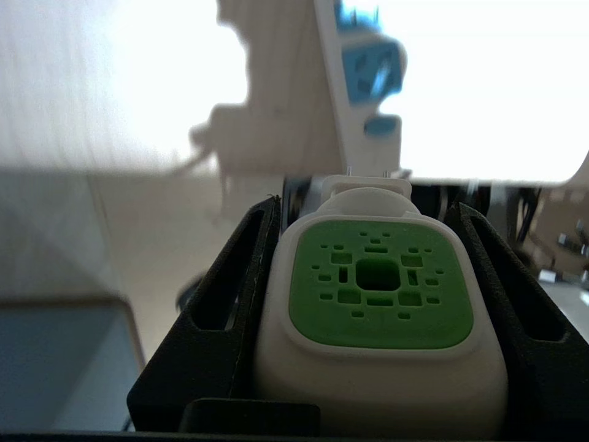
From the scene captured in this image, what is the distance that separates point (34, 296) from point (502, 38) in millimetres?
1557

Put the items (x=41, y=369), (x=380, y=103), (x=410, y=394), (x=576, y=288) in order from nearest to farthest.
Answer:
(x=410, y=394) < (x=380, y=103) < (x=576, y=288) < (x=41, y=369)

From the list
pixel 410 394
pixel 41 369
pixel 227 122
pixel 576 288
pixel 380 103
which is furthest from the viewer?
pixel 41 369

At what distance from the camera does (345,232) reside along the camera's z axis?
0.285ft

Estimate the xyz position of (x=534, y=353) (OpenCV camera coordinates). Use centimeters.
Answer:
(4.2, 2.3, 6.6)

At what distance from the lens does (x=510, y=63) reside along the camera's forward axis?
264mm

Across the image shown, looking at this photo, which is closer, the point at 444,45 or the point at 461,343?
the point at 461,343

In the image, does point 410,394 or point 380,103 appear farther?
point 380,103

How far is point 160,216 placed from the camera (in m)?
1.213

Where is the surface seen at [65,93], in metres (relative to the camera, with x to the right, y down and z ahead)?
(-0.150, -0.084, 0.278)

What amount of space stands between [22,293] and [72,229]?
341 mm

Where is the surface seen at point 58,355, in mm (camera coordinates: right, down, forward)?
(-623, 359, 1110)

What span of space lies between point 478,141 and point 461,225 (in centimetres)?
21.6

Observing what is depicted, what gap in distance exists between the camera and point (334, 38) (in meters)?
0.233

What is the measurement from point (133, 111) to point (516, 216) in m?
0.849

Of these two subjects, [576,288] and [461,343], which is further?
[576,288]

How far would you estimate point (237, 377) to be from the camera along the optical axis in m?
0.069

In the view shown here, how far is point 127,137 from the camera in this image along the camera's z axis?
29.1 centimetres

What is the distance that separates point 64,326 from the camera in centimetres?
123.0

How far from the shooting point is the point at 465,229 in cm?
10.0

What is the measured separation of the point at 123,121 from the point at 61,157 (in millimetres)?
55

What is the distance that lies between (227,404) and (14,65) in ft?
0.979

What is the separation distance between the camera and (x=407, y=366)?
6.5cm
